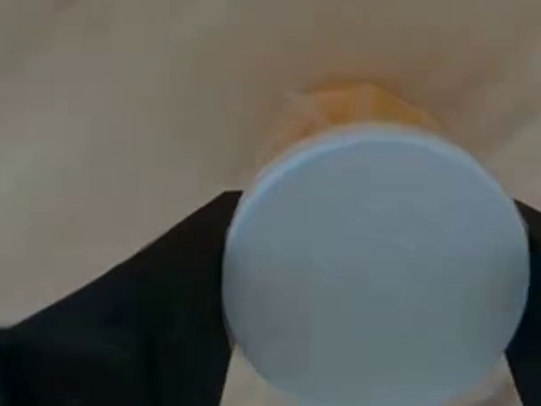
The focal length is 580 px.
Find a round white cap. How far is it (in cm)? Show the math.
Position in the image: (378, 266)
Opposite edges: (244, 192), (511, 337)
Size in the image = √((511 − 244)² + (337 − 192)²) = 304 px
True size ≈ 4.3 cm
Depth = focal length × true size / size in the image = 580 × 4.3 / 304 = 8.2 cm
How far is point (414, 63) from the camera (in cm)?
14.0
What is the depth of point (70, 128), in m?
0.14
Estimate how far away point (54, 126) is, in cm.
14.2
